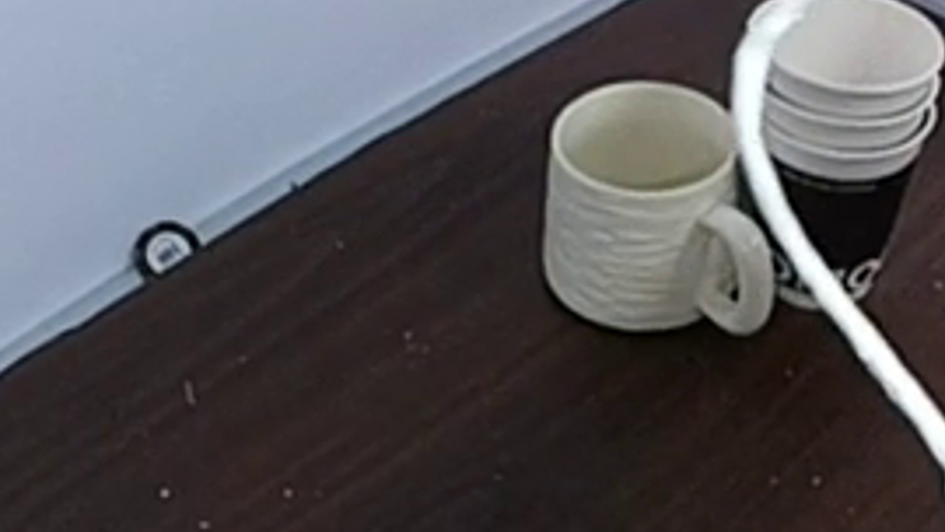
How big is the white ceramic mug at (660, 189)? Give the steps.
Actual size: about 12.2 cm
Edge pixels: (656, 331), (663, 86)
Apparent size = sqrt((663 - 656)^2 + (331 - 86)^2) = 245 px
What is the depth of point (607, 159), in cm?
56.8
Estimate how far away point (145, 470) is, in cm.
53.7
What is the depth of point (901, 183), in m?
0.521
